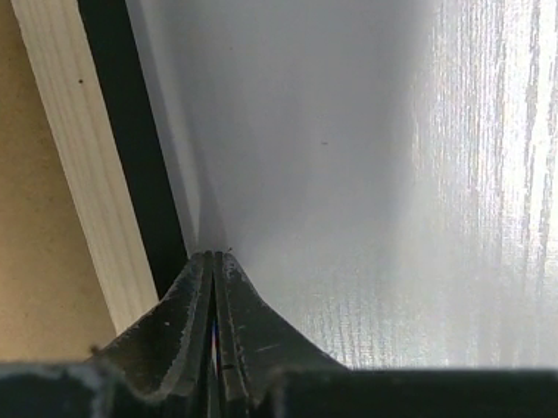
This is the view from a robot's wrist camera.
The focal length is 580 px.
Operator: Tell me how far into the scene point (37, 46) sits, measured from the camera.
A: 6.4 cm B: 49.2 cm C: 12.7 cm D: 25.0 cm
Robot: C
Operator: Tell me how far into the scene point (348, 242) sits, measured from the camera.
A: 8.7 cm B: 24.6 cm C: 14.6 cm D: 5.1 cm
Robot: C
Operator: Tell me how far into the scene point (53, 277) sits, measured from the camera.
A: 16.3 cm B: 29.6 cm
Robot: A
Operator: Tell me how far into the scene point (262, 177) sits, measured from the camera.
A: 25.1 cm B: 14.4 cm
Robot: B
